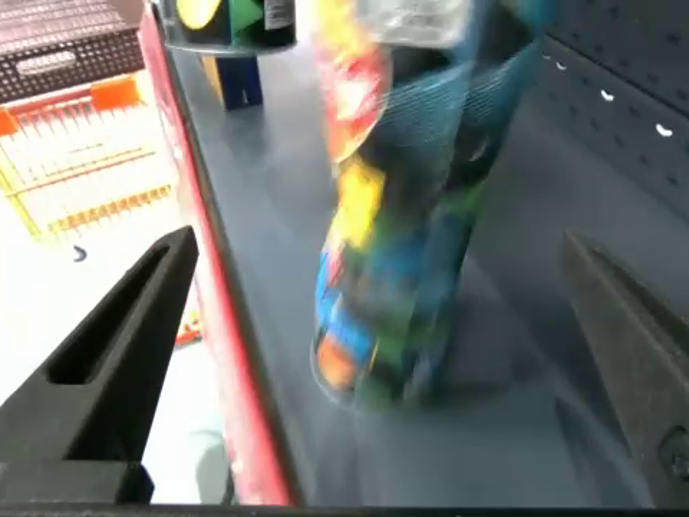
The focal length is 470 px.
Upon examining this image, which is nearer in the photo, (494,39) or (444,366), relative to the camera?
(494,39)

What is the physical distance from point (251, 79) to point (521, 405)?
12.79 inches

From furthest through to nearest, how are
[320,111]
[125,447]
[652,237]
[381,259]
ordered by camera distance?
[320,111]
[652,237]
[381,259]
[125,447]

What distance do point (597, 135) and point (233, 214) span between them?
10.98 inches

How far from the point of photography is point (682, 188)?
30.2cm

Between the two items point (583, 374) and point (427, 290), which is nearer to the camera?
point (427, 290)

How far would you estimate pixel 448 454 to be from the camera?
0.737 feet

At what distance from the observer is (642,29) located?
1.002ft

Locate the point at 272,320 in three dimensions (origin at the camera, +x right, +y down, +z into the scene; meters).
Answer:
(-0.042, 0.036, 0.272)

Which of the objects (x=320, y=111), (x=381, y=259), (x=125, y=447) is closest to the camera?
(x=125, y=447)

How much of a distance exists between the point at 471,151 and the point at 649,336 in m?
0.062

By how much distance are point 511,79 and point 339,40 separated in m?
0.042

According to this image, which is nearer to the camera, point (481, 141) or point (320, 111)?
point (481, 141)

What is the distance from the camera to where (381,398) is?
222 mm

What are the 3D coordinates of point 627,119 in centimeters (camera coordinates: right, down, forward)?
(19.9, -9.8, 32.9)

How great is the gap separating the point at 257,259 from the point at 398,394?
13.1 centimetres

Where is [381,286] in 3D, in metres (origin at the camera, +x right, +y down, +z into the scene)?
(0.012, 0.010, 0.162)

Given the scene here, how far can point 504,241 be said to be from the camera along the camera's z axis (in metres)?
0.321

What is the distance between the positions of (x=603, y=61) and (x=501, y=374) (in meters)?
0.245

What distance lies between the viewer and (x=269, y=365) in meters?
0.253

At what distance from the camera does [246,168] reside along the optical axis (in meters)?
0.366

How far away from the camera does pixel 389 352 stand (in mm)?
192

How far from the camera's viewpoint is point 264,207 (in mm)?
336
